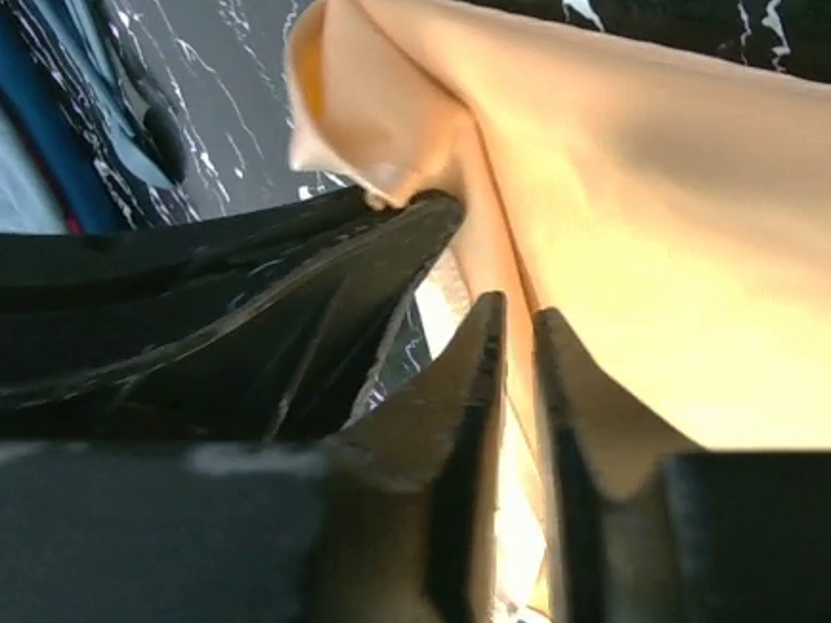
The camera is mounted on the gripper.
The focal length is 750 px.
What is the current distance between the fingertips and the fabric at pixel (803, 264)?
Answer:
0.056 m.
